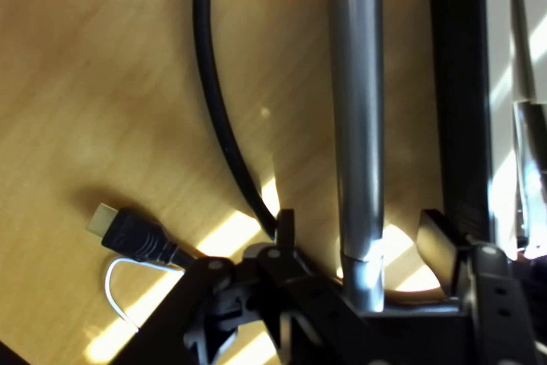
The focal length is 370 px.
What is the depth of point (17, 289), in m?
0.188
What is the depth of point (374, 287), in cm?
16.3
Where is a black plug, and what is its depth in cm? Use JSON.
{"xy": [134, 237], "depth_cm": 17.3}
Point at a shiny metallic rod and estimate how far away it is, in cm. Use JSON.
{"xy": [355, 14], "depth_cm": 13.3}
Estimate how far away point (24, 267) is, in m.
0.186
